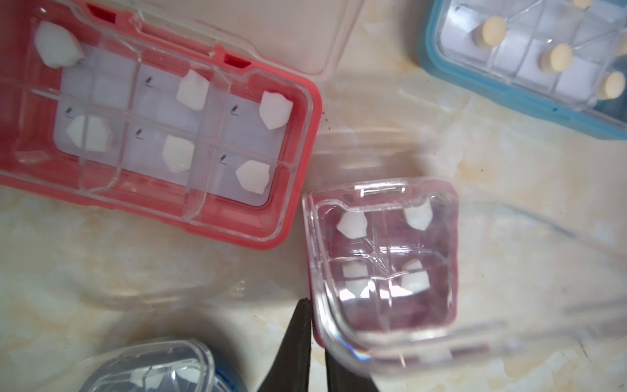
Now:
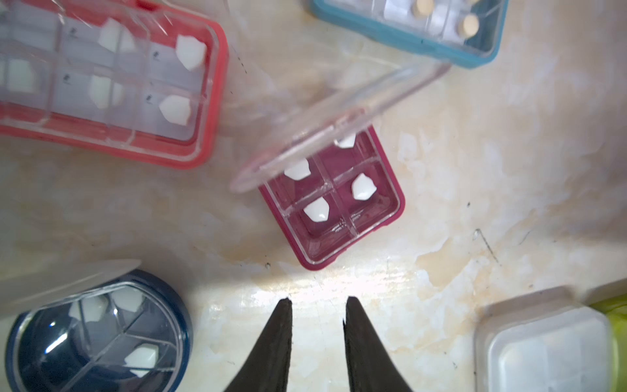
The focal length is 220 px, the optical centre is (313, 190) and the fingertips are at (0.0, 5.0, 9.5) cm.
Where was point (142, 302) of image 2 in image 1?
[200, 376]
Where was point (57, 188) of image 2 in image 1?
[123, 246]
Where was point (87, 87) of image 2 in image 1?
[161, 145]
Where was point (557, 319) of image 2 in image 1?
out of view
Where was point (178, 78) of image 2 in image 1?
[257, 139]
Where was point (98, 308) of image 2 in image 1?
[158, 377]
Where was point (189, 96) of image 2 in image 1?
[269, 162]
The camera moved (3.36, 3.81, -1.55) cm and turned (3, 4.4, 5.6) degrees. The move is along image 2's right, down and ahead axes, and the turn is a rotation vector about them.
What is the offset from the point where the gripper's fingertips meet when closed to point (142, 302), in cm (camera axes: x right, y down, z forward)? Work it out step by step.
Same point in image 1: (200, 376)
Lens distortion: small
Corrected for the turn = (200, 376) rotated by (-3, -4.4, -5.6) degrees = (193, 417)
Parallax in y = 417 - 302 = 115 px
Pixels from centre = 417 - 190 = 227 px
Depth = (focal length * move down - pixels from centre * move ahead) / parallax = (220 * 3.81 - 227 * (-1.55)) / 115 = (838.2 - (-351.85)) / 115 = 1190.05 / 115 = 10.3 cm
Right of the camera: about -8.1 cm
Down from the camera: about 4.9 cm
Offset = (right, down, depth) - fingertips = (-8.1, 4.9, 10.3) - (0.0, 5.0, 9.5) = (-8.1, -0.1, 0.8) cm
Is that point where the fingertips would close? no
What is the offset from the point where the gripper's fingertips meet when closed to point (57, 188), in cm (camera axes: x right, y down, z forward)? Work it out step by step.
Same point in image 1: (123, 246)
Lens distortion: small
Corrected for the turn = (123, 246) rotated by (-3, -4.4, -5.6) degrees = (95, 284)
Parallax in y = 284 - 188 = 96 px
Pixels from centre = 284 - 190 = 94 px
Depth = (focal length * move down - pixels from centre * move ahead) / parallax = (220 * 3.81 - 94 * (-1.55)) / 96 = (838.2 - (-145.7)) / 96 = 983.9 / 96 = 10.2 cm
Right of the camera = (x - centre x) * depth / focal length = (57 - 313) * 10.2 / 220 = -11.9 cm
Down from the camera = (y - centre y) * depth / focal length = (188 - 190) * 10.2 / 220 = -0.1 cm
Offset = (right, down, depth) - fingertips = (-11.9, -0.1, 10.2) - (0.0, 5.0, 9.5) = (-11.9, -5.1, 0.7) cm
Is that point where the fingertips would close? no
